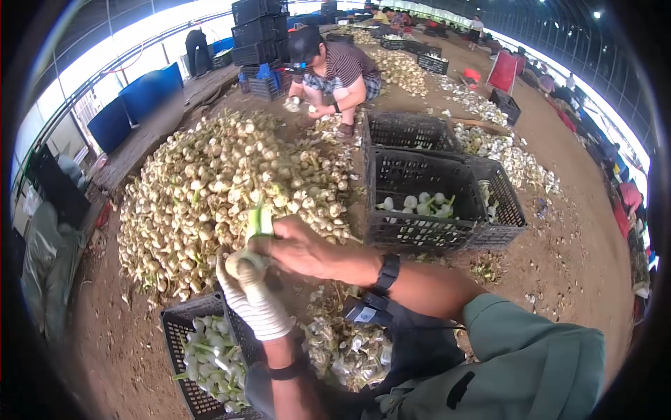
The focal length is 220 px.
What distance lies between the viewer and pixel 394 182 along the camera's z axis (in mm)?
1039

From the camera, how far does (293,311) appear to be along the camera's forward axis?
74.5cm

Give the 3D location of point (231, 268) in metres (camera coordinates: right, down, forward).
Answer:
(-0.140, 0.087, 0.249)

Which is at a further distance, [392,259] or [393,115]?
[393,115]

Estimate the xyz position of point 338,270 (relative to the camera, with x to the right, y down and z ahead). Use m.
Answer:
(0.001, 0.085, 0.262)

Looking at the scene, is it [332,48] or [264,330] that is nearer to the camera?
[264,330]

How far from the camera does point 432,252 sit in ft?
2.888

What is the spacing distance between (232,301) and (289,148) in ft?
3.864

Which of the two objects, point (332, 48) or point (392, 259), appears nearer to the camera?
point (392, 259)

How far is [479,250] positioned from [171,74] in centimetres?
401.1

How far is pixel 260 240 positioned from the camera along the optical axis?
0.265 meters

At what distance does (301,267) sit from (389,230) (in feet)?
2.110

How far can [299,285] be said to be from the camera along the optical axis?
0.820m

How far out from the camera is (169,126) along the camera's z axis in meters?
1.511

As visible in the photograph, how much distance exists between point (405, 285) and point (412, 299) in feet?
0.101

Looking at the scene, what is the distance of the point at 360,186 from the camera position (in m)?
1.107

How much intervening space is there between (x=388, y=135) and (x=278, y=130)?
31.43 inches

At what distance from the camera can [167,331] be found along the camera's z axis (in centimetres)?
45.3

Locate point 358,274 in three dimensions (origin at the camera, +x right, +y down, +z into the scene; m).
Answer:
(0.027, 0.094, 0.269)

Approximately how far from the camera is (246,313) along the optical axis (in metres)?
0.236

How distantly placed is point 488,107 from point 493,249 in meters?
1.742
